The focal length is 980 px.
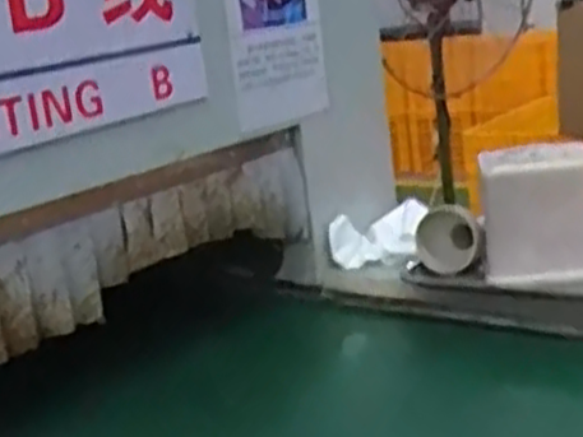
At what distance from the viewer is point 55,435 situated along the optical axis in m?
1.056

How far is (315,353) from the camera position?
54.06 inches

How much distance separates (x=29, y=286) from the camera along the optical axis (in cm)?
102.4

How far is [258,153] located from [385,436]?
386mm

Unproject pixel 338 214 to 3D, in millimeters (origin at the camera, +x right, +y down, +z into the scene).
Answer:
(68, -6, 1415)

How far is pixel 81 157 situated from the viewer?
3.395ft

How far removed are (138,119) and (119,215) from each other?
0.113 metres

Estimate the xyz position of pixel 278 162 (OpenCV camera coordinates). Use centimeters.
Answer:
(-1.7, -7.4, 128.7)

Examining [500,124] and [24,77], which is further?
[500,124]

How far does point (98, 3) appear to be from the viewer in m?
0.983

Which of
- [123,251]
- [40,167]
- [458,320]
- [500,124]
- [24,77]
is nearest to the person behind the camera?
[24,77]

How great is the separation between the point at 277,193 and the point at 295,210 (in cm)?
5.5

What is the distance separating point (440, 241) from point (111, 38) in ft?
1.805

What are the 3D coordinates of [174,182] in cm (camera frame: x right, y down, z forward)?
(-13.8, -4.2, 114.7)

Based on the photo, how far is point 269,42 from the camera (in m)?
1.218

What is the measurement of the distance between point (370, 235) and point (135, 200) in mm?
450

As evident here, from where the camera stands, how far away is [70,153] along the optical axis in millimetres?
1023

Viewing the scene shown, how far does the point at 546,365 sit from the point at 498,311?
0.088 meters

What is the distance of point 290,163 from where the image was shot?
1.307 metres

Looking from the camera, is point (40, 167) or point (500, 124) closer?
point (40, 167)

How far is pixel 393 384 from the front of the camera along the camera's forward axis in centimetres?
138.4

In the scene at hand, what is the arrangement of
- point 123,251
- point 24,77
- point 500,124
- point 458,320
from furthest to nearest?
point 500,124
point 458,320
point 123,251
point 24,77

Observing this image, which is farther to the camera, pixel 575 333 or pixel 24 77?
pixel 575 333
